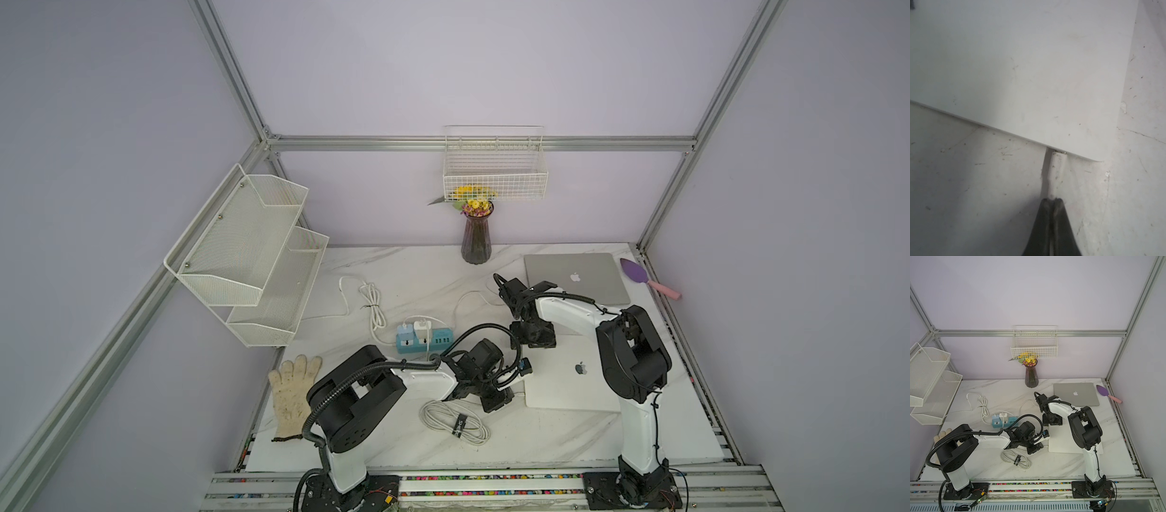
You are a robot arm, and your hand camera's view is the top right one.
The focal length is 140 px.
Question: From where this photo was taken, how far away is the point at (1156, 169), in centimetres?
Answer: Roughly 10.3 cm

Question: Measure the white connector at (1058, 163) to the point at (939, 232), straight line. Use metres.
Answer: Roughly 0.084 m

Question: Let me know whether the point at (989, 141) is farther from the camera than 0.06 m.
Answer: Yes

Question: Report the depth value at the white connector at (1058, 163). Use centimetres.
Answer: Roughly 9.9 cm

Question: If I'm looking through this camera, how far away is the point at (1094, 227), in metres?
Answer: Roughly 0.096 m

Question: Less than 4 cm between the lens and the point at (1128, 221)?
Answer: No

